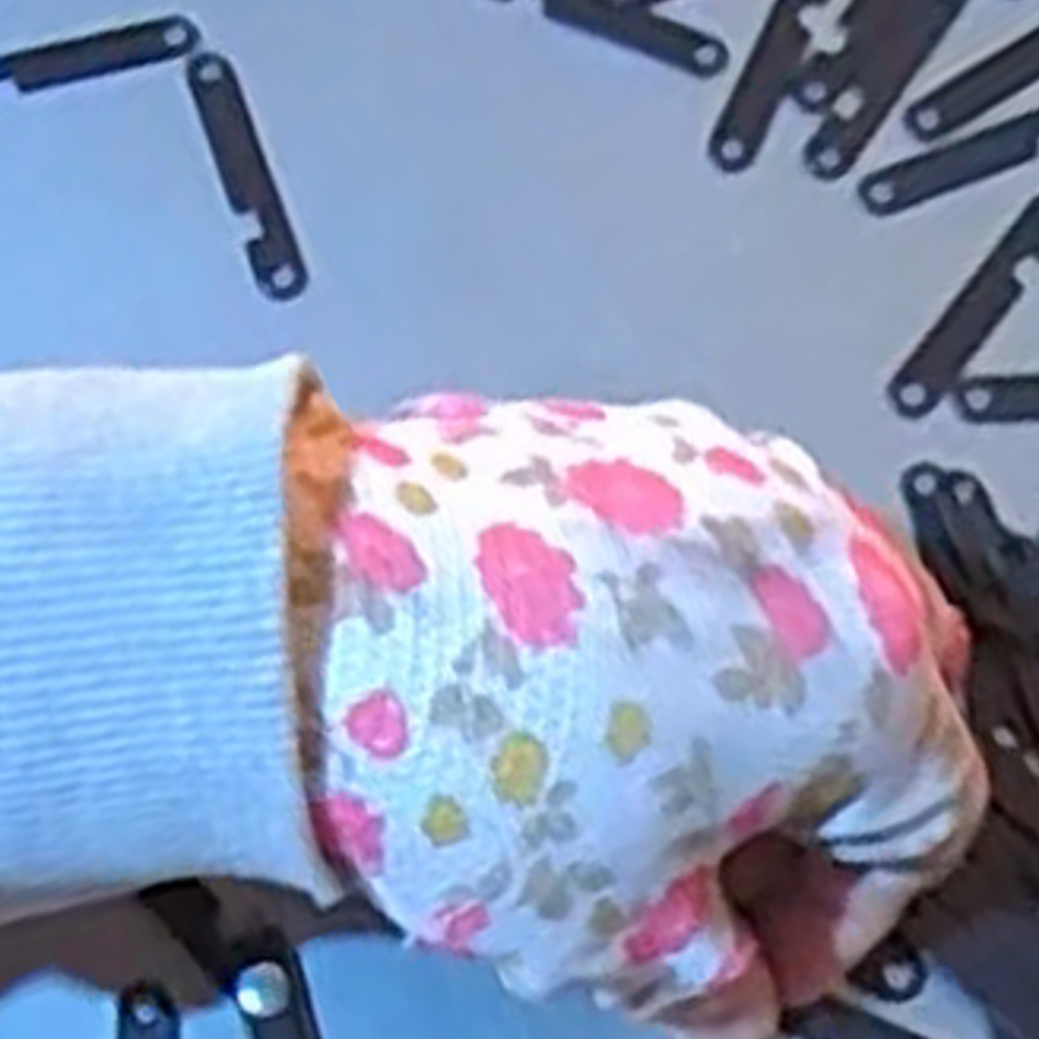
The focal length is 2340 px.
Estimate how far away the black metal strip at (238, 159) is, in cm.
41.2
